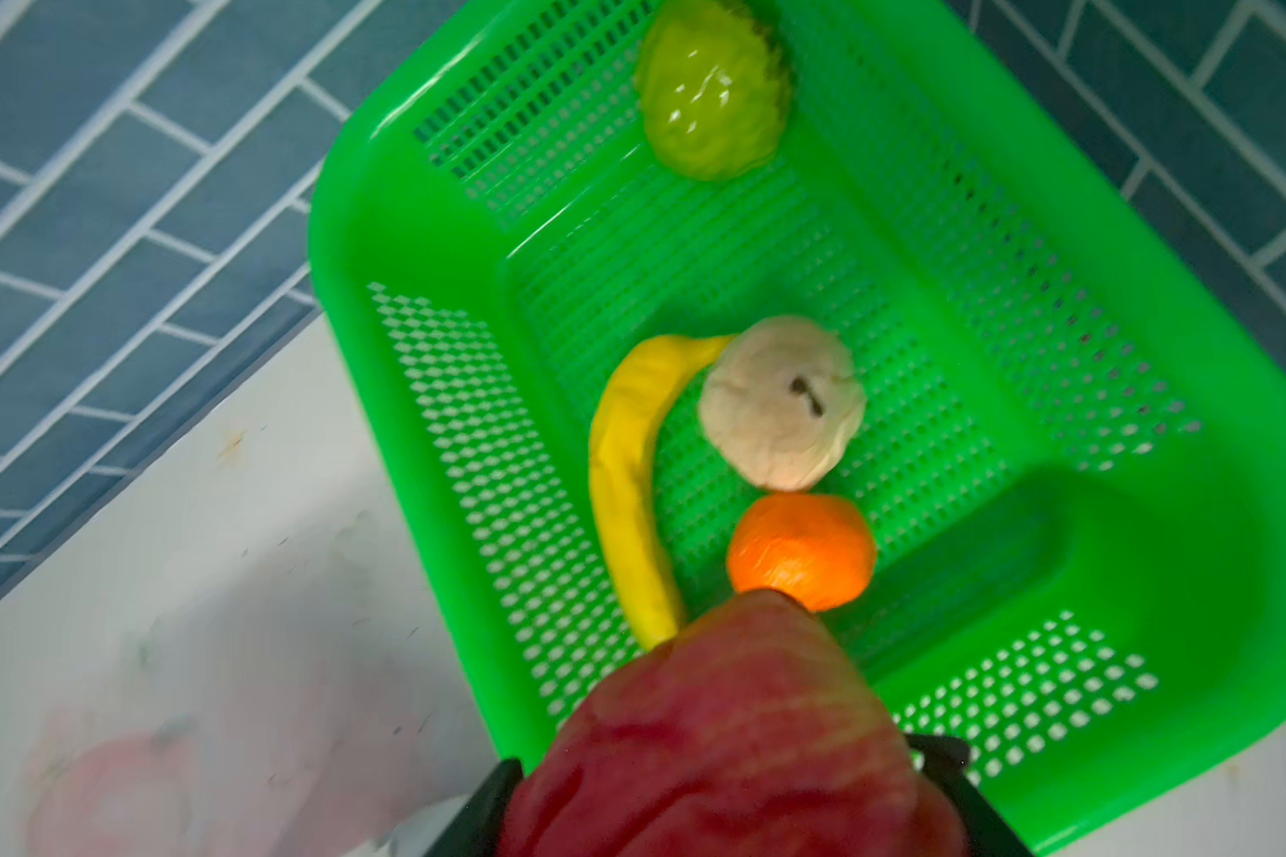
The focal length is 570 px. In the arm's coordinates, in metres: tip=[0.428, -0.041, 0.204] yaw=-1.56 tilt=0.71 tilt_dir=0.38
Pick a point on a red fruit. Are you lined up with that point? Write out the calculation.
Red fruit: pixel (727, 806)
Going straight down, the gripper lands at: (707, 781)
Gap right in the picture ≈ 0.010 m
Gap up in the picture ≈ 0.005 m (measured parallel to the ground, though from here the point appears below the landing spot)
Picture right, in the arm's axes = (cos(yaw), sin(yaw)) = (cos(-1.56), sin(-1.56)) = (0.011, -1.000)
Picture up, in the arm's axes = (-sin(yaw), cos(yaw)) = (1.000, 0.011)
Move = gap right × picture right + gap up × picture up = 0.010 × (0.011, -1.000) + 0.005 × (1.000, 0.011) = (0.005, -0.010) m
Goal = tip + move = (0.428, -0.041) + (0.005, -0.010) = (0.433, -0.051) m
Distance to move = √(0.005² + (-0.010)²) = 0.011 m
Lined up (within 0.02 m)? 0.011 < 0.02, so yes
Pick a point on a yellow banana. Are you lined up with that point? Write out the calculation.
Yellow banana: pixel (648, 382)
Going straight down, the gripper lands at: (707, 781)
Gap right in the picture ≈ -0.077 m
Gap up in the picture ≈ 0.118 m
Picture right, in the arm's axes = (cos(yaw), sin(yaw)) = (cos(-1.56), sin(-1.56)) = (0.011, -1.000)
Picture up, in the arm's axes = (-sin(yaw), cos(yaw)) = (1.000, 0.011)
Move = gap right × picture right + gap up × picture up = -0.077 × (0.011, -1.000) + 0.118 × (1.000, 0.011) = (0.117, 0.078) m
Goal = tip + move = (0.428, -0.041) + (0.117, 0.078) = (0.545, 0.037) m
Distance to move = √(0.117² + 0.078²) = 0.141 m
Lined up (within 0.02 m)? 0.141 ≥ 0.02, so no
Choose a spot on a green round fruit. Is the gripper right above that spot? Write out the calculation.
Green round fruit: pixel (710, 73)
Going straight down, the gripper lands at: (707, 781)
Gap right in the picture ≈ -0.031 m
Gap up in the picture ≈ 0.235 m
Picture right, in the arm's axes = (cos(yaw), sin(yaw)) = (cos(-1.56), sin(-1.56)) = (0.011, -1.000)
Picture up, in the arm's axes = (-sin(yaw), cos(yaw)) = (1.000, 0.011)
Move = gap right × picture right + gap up × picture up = -0.031 × (0.011, -1.000) + 0.235 × (1.000, 0.011) = (0.235, 0.034) m
Goal = tip + move = (0.428, -0.041) + (0.235, 0.034) = (0.663, -0.007) m
Distance to move = √(0.235² + 0.034²) = 0.237 m
Lined up (within 0.02 m)? 0.237 ≥ 0.02, so no
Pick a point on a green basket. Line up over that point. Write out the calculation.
Green basket: pixel (1091, 476)
Going straight down, the gripper lands at: (707, 781)
Gap right in the picture ≈ 0.114 m
Gap up in the picture ≈ 0.068 m
Picture right, in the arm's axes = (cos(yaw), sin(yaw)) = (cos(-1.56), sin(-1.56)) = (0.011, -1.000)
Picture up, in the arm's axes = (-sin(yaw), cos(yaw)) = (1.000, 0.011)
Move = gap right × picture right + gap up × picture up = 0.114 × (0.011, -1.000) + 0.068 × (1.000, 0.011) = (0.069, -0.113) m
Goal = tip + move = (0.428, -0.041) + (0.069, -0.113) = (0.497, -0.154) m
Distance to move = √(0.069² + (-0.113)²) = 0.132 m
Lined up already (within 0.02 m)? 0.132 ≥ 0.02, so no
